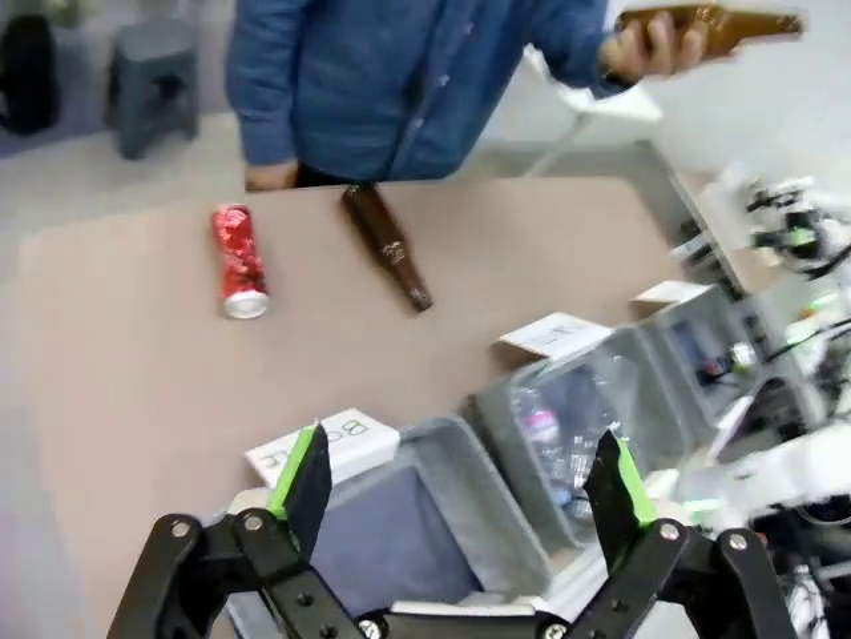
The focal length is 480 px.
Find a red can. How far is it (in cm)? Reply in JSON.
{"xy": [243, 289], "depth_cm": 44.7}
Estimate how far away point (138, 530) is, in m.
0.36
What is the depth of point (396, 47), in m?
0.51
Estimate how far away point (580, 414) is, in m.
0.56
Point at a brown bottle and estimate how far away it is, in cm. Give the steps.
Position in the image: (379, 229)
Edges: (354, 187), (425, 309)
Size in the image = √((425 - 354)² + (309 - 187)²) = 141 px
Real size ≈ 17.2 cm
Depth = focal length · real size / size in the image = 480 · 17.2 / 141 = 58.6 cm
